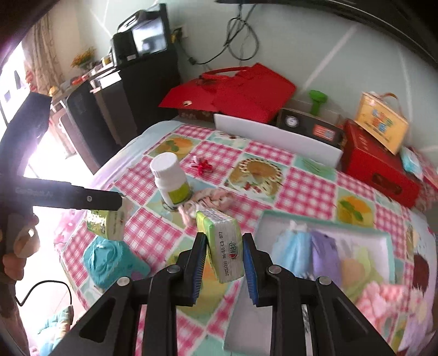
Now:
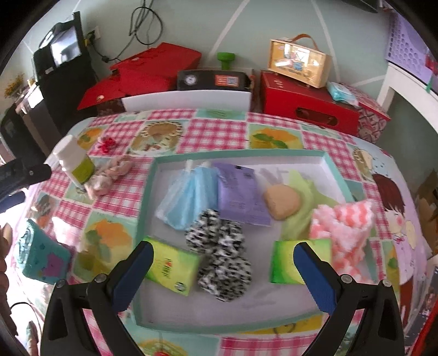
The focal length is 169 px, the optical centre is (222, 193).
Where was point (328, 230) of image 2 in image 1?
[370, 301]
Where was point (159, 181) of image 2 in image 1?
[262, 231]
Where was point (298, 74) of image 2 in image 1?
[381, 135]
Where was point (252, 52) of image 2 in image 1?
[341, 98]
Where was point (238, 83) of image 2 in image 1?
[333, 138]
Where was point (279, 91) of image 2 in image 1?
[364, 154]
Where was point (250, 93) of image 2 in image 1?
[341, 151]
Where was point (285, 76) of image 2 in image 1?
[368, 134]
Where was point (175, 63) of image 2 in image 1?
[274, 94]
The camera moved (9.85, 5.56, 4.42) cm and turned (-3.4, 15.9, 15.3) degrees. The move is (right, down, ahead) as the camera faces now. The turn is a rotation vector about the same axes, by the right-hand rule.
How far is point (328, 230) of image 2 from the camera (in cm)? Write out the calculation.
In image 1: (370, 301)
Lens distortion: too large to triangulate
Estimated depth: about 15.5 cm
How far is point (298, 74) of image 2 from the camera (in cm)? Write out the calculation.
In image 1: (381, 135)
Lens distortion: too large to triangulate
Estimated depth: about 41.4 cm
